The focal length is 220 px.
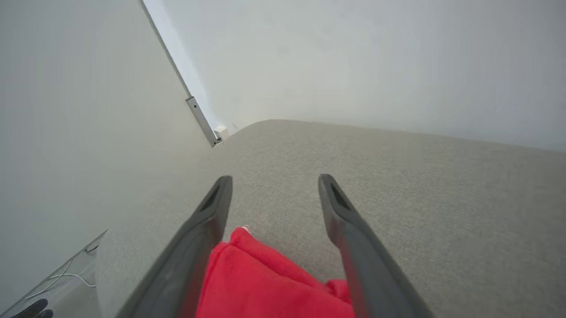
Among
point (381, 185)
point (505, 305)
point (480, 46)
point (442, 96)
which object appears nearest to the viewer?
point (505, 305)

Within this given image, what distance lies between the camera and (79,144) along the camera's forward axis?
68.6cm

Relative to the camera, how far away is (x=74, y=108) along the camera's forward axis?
651 millimetres

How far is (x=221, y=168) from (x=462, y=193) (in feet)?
1.182

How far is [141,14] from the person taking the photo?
2.248ft

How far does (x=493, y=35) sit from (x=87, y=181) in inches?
42.96

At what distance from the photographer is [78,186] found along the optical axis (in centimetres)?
70.9

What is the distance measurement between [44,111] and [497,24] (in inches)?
41.06

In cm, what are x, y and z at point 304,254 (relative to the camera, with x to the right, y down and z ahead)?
(2.0, 7.5, 20.9)

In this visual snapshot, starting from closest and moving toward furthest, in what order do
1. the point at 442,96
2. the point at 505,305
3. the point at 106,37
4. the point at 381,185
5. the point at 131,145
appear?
the point at 505,305 → the point at 381,185 → the point at 442,96 → the point at 106,37 → the point at 131,145

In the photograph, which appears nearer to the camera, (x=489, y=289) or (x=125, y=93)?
(x=489, y=289)

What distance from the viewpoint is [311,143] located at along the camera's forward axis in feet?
1.204

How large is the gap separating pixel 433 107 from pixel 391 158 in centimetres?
23.1

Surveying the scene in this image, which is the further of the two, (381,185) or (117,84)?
(117,84)

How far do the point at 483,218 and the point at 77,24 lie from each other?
3.254ft

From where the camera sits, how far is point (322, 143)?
0.350 meters

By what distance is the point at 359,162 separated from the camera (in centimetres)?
28.0

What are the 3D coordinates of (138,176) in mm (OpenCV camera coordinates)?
(-566, 0, 834)

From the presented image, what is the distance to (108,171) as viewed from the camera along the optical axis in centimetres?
76.3

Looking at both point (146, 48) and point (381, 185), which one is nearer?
point (381, 185)

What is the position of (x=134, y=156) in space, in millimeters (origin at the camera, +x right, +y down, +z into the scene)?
(-564, -76, 807)

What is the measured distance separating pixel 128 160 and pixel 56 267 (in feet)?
1.454

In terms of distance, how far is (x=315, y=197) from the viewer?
0.851 feet
